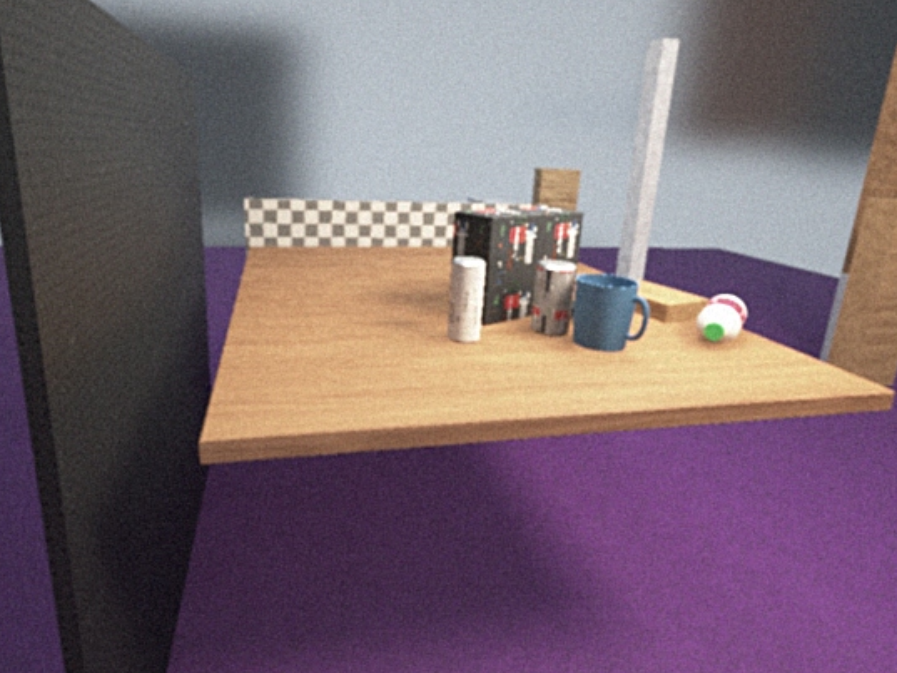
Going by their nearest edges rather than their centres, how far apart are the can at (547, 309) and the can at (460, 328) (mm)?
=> 111
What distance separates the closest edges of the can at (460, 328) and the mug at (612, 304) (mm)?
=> 153
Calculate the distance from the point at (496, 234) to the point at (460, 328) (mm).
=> 184
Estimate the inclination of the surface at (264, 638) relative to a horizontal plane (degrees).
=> 0
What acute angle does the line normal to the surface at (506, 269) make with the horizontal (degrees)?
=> 0
